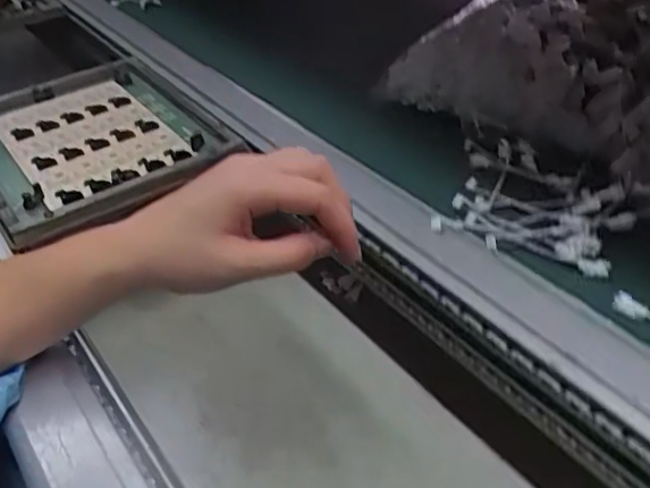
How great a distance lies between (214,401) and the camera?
502 millimetres

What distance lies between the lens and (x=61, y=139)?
0.595 m

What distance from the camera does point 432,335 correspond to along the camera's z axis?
0.458m

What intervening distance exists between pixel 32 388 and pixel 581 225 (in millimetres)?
353

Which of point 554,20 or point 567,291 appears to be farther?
point 554,20

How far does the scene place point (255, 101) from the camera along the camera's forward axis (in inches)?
24.64

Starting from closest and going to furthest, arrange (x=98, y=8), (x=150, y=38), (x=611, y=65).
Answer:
(x=611, y=65)
(x=150, y=38)
(x=98, y=8)

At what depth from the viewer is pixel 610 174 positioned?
1.584ft

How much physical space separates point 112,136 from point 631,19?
1.439 ft

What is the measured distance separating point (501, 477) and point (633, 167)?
23.2cm

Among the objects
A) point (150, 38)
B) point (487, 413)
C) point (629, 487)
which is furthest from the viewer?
point (150, 38)

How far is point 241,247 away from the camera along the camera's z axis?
35.5 centimetres

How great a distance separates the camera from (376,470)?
0.453m

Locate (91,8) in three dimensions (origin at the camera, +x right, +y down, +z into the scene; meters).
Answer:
(-0.286, -0.288, 0.827)

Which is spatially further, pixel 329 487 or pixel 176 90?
pixel 176 90

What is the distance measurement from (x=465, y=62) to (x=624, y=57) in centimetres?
11.8

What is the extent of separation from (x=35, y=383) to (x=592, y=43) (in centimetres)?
46.4

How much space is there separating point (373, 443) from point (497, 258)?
0.152 m

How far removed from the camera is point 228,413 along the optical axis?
1.618 feet

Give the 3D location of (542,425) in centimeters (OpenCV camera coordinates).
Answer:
(12.7, 10.6, 40.2)

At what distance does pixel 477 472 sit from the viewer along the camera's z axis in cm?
43.9

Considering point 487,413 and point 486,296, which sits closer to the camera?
point 486,296

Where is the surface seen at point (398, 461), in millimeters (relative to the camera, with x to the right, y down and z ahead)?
(49, 145, 456)
